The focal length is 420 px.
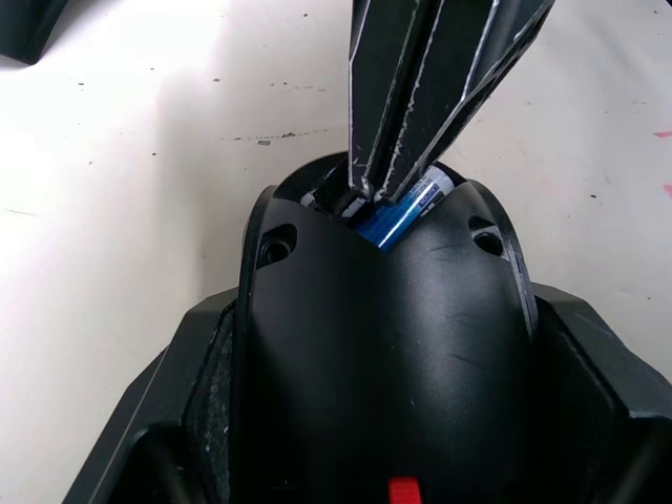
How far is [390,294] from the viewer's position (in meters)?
0.074

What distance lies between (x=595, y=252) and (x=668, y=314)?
22 millimetres

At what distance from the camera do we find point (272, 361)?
71mm

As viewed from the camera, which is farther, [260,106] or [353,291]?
[260,106]

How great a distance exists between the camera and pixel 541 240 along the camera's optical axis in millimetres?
114

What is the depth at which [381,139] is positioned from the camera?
0.225 feet

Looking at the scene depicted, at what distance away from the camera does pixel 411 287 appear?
0.244ft

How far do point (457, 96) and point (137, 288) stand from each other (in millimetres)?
96

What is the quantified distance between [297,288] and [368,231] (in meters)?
0.017

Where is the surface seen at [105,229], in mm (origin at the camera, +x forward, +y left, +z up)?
(125, 70, 6)

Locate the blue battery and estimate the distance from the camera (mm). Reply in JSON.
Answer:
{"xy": [403, 214], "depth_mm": 82}

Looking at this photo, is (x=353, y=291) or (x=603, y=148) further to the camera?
(x=603, y=148)

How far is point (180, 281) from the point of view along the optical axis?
0.115 metres

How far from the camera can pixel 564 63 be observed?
0.485 ft

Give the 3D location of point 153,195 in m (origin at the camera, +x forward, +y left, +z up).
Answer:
(0.130, 0.057, 0.017)

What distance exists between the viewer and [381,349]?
0.071 metres

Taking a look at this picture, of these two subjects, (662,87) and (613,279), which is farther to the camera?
(662,87)

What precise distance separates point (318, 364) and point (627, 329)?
0.268 ft
